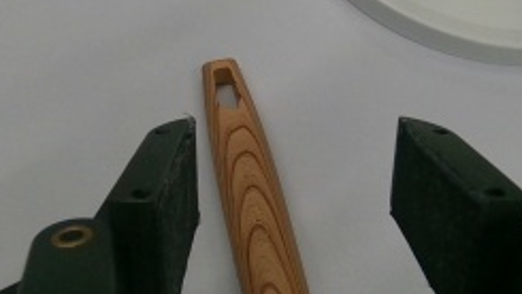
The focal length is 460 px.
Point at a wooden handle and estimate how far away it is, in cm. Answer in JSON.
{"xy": [256, 214], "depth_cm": 16.2}
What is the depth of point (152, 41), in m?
0.22
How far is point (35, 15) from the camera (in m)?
0.23
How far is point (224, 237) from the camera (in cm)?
17.8
